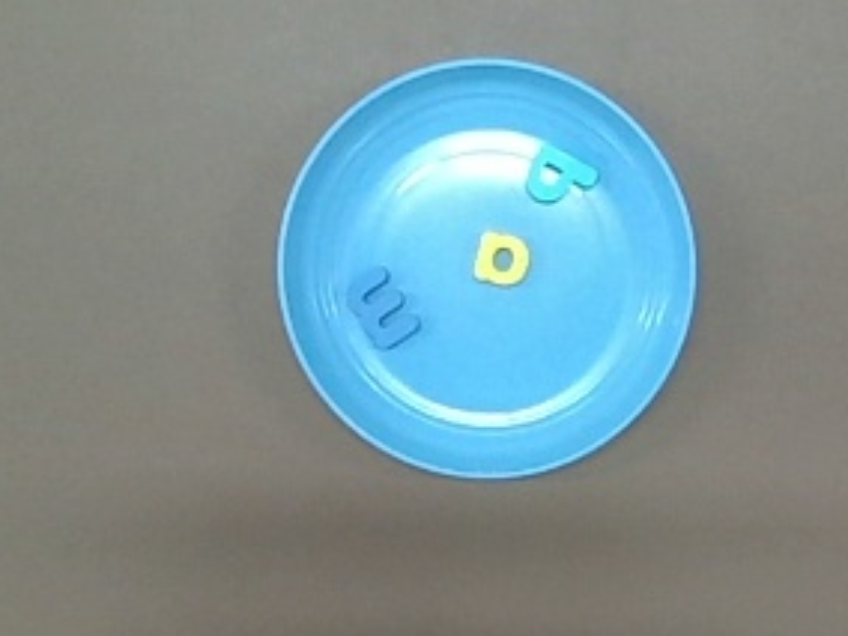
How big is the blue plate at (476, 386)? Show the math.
Physical span ≈ 19.7 cm
Edge pixels: (488, 61), (488, 479)
Span in pixels = 479 - 61 = 418 px
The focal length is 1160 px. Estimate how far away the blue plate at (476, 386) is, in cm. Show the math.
Distance from the camera = focal length · physical span / span in pixels = 1160 · 19.7 / 418 = 54.7 cm
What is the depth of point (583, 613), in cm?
59.8
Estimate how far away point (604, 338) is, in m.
0.57
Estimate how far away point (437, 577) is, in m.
0.59
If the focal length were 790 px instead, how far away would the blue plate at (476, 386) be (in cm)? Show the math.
Distance from the camera = focal length · physical span / span in pixels = 790 · 19.7 / 418 = 37.2 cm
